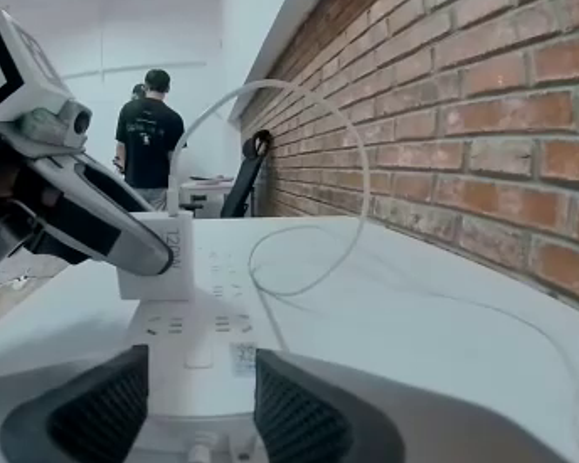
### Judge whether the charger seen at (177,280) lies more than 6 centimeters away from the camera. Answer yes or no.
yes

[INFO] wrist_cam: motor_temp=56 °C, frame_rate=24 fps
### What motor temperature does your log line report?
The log line reports a motor temperature of 56 °C.

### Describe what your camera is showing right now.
A robot gripper on the left is at a white block marked 120W with a white cable, above a white strip on a white table beside a brick wall, with people in the background.

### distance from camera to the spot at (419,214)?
Roughly 51.5 centimeters.

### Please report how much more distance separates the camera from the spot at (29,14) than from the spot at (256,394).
About 129.1 centimeters.

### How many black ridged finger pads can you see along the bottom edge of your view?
Two finger pads.

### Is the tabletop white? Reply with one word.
Yes

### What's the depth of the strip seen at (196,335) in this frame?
Around 12.2 centimeters.

